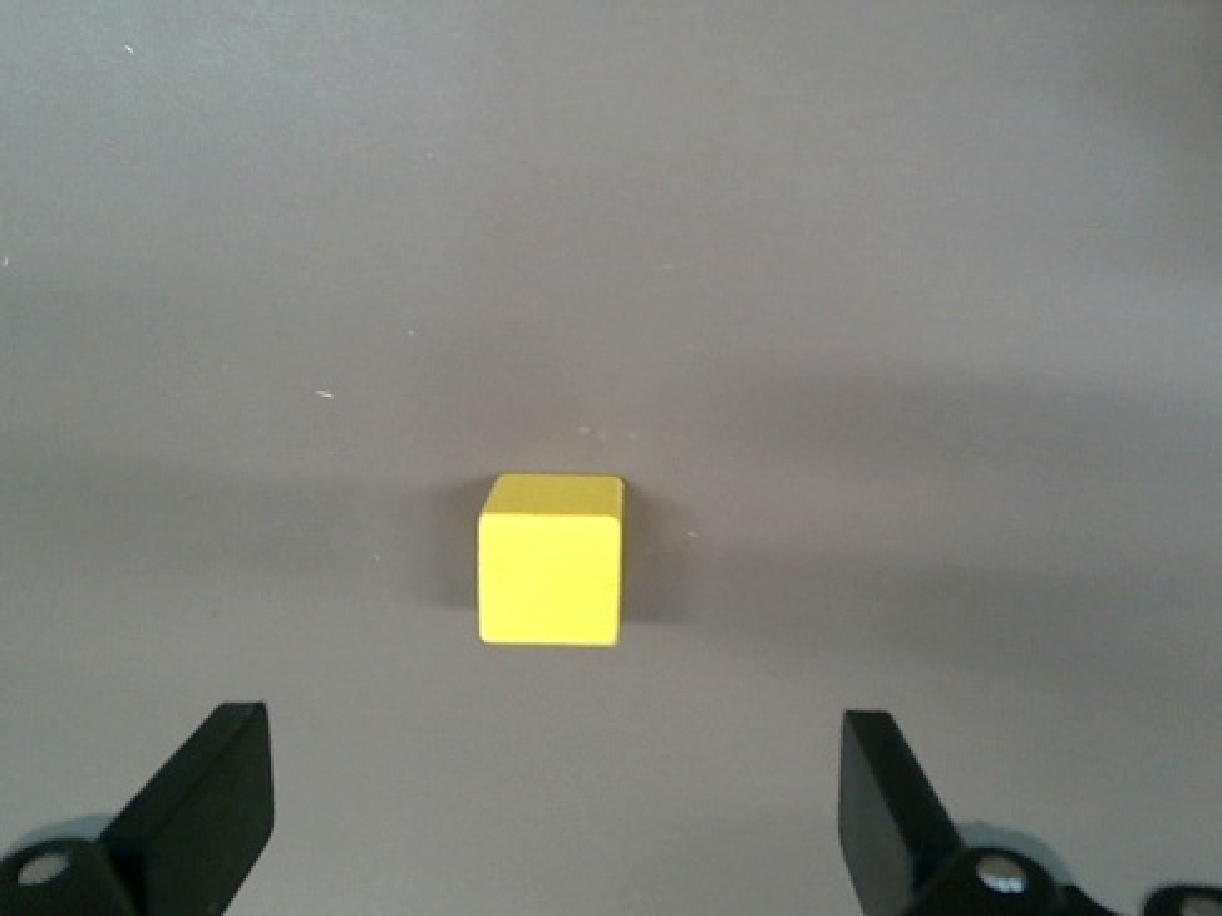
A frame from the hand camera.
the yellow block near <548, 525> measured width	4.9 centimetres
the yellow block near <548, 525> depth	33.7 centimetres
